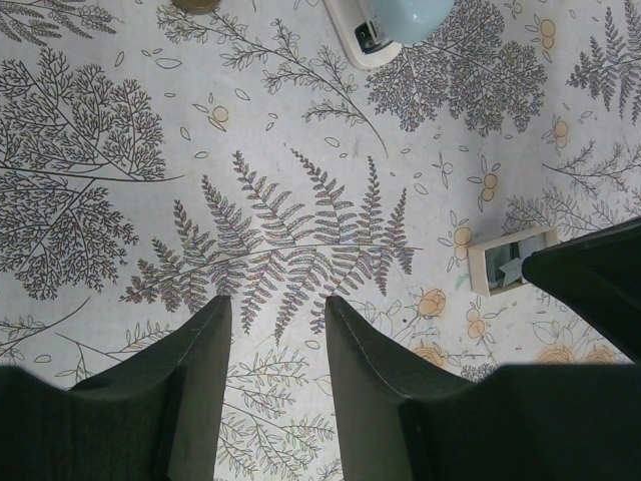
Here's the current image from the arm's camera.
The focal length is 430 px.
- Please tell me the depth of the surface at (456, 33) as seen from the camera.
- Approximately 24.4 centimeters.
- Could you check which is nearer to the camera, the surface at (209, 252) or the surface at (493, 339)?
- The surface at (209, 252).
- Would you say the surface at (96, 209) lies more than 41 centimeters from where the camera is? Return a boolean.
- False
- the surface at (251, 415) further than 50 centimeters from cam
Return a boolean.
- False
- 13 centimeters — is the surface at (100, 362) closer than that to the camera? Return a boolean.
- False
